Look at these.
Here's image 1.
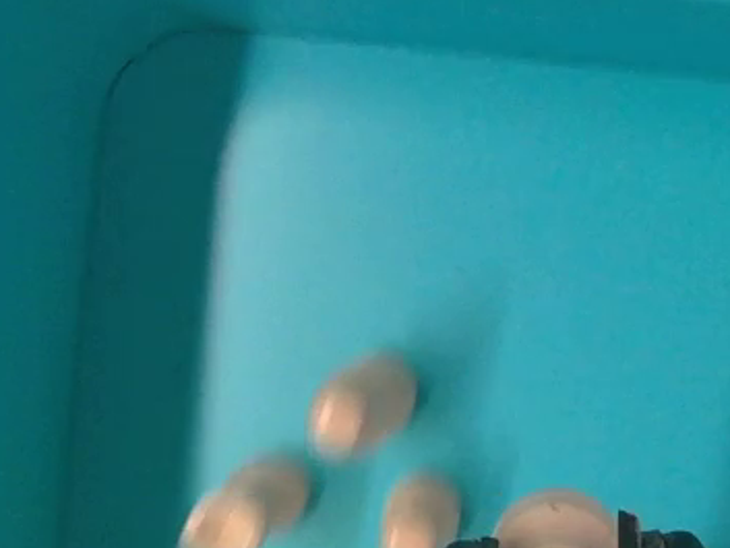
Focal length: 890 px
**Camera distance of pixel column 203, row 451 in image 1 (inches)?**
Close to 8 in.

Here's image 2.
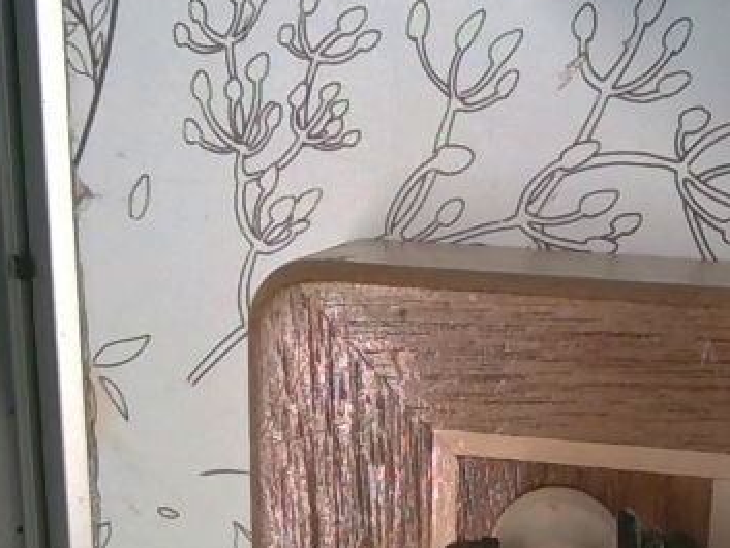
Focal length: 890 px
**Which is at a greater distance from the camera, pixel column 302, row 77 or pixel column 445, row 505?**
Probably pixel column 302, row 77.

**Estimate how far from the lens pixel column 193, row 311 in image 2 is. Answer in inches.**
6 in or so.

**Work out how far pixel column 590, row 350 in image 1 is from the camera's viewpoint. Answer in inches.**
Estimated at 7 in.

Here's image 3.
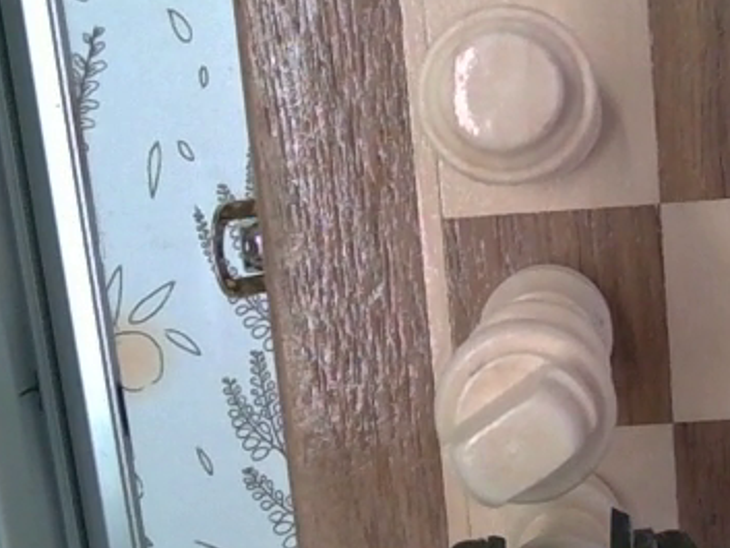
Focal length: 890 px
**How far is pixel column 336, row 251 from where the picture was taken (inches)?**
Looks like 5 in.

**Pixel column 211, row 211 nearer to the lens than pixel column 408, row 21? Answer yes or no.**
No.

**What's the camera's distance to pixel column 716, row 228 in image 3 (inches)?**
About 4 in from the camera.

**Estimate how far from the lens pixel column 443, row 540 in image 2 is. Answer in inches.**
Looks like 4 in.

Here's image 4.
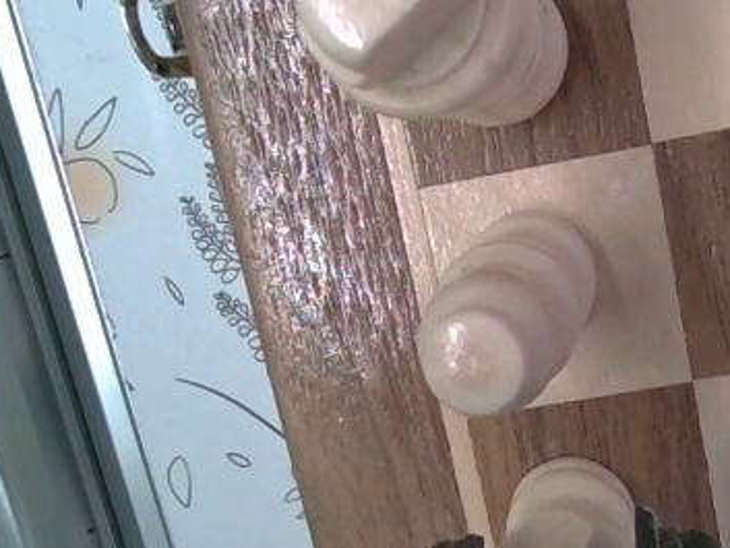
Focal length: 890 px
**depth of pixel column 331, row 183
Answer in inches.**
Around 5 in.

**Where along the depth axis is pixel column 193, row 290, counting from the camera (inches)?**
Approximately 6 in.

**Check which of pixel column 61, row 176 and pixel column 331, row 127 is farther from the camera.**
Pixel column 61, row 176, it's more distant.

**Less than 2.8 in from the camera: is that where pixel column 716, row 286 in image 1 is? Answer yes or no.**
No.

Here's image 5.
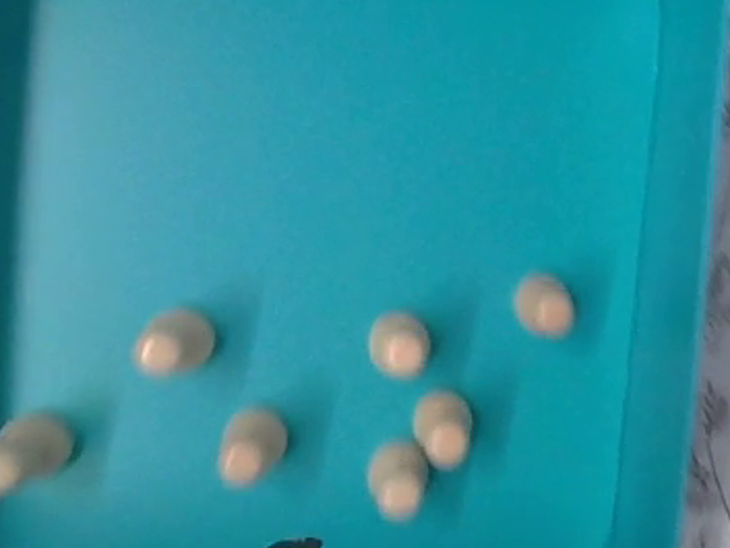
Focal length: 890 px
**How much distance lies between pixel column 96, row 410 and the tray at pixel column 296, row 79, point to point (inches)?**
They're about 4 in apart.

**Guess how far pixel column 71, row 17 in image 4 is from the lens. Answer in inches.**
Pixel column 71, row 17 in image 4 sits about 6 in away.

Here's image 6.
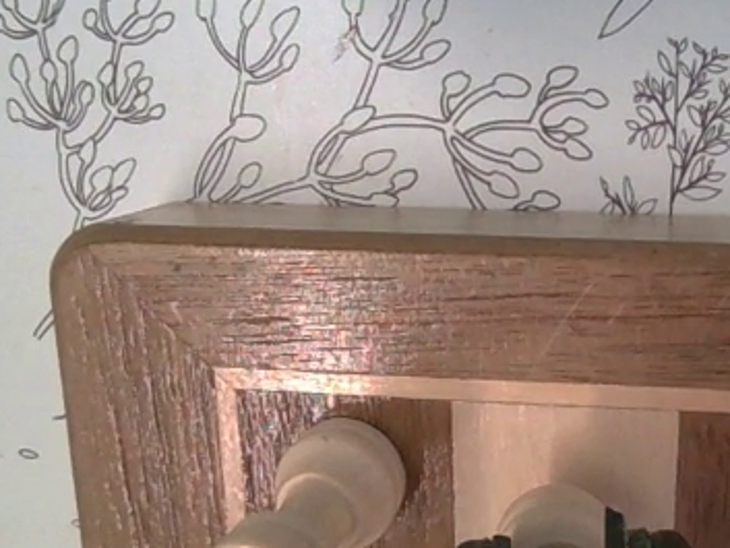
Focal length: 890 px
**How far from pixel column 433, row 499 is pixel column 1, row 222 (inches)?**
Roughly 3 in.

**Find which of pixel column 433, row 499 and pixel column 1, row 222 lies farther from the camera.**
The farther one is pixel column 1, row 222.

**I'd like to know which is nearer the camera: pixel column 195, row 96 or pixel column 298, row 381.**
Pixel column 298, row 381, by the look of it.

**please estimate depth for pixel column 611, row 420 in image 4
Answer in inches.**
4 in, roughly.

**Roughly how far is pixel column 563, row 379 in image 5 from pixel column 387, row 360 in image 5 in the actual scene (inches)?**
Best guess: 2 in.

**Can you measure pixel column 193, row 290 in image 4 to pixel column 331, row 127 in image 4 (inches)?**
Somewhere around 2 in.

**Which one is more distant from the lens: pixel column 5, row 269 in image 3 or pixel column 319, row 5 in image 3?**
Pixel column 5, row 269 in image 3, I'd say.

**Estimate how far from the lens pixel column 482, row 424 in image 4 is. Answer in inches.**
Roughly 5 in.

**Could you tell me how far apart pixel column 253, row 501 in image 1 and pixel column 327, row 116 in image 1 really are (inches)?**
Around 3 in, point to point.

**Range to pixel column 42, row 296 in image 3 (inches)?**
Maybe 7 in.

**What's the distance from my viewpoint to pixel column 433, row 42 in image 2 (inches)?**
I'd estimate 5 in.

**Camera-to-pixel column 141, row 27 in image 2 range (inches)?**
Roughly 5 in from the viewpoint.

